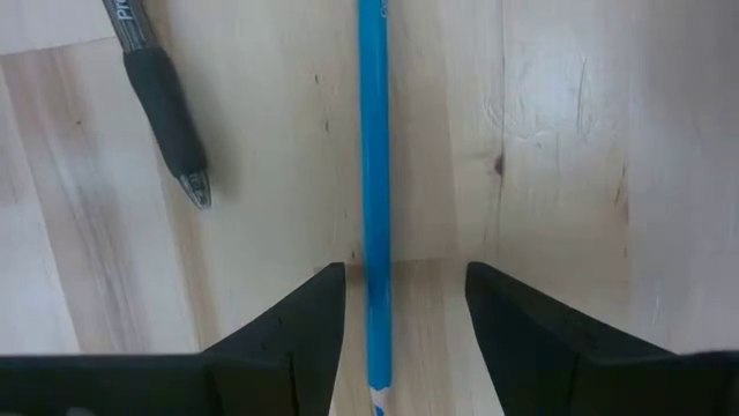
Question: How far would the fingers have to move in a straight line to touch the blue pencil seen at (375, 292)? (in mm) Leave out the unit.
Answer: 16

